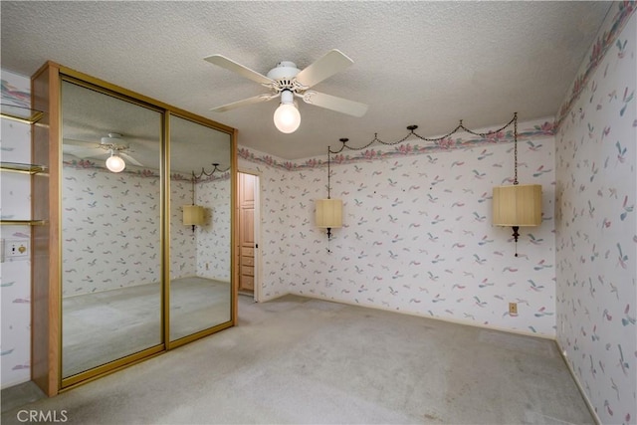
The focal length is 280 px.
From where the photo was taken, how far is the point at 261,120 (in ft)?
10.3

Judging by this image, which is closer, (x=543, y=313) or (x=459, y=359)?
(x=459, y=359)

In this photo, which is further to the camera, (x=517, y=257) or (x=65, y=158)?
(x=517, y=257)

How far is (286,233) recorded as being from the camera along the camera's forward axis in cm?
492

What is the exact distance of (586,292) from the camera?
77.5 inches

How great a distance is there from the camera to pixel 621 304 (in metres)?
1.44

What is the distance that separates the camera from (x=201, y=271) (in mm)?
3121

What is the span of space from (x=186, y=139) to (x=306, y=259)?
2.69m

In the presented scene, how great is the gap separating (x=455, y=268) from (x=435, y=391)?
70.0 inches

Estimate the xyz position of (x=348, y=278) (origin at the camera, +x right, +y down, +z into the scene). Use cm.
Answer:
(47, 103, 435)

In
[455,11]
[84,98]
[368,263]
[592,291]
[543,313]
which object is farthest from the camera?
[368,263]

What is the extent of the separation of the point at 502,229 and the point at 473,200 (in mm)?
455

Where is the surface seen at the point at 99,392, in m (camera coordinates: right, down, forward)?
(-1.62, 1.33, 2.05)

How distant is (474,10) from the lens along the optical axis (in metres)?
1.51

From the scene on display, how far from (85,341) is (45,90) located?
1.97 meters

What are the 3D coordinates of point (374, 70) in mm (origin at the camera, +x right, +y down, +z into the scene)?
(420, -1064, 2082)

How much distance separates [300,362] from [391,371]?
797 mm

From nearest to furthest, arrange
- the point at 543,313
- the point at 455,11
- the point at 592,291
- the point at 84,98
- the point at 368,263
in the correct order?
the point at 455,11 < the point at 592,291 < the point at 84,98 < the point at 543,313 < the point at 368,263

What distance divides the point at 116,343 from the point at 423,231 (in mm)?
3555

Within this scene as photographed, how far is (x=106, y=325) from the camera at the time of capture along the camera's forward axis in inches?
96.2

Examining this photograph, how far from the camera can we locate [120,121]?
2471mm

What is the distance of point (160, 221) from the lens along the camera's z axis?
2715mm

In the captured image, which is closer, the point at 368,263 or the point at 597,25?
the point at 597,25
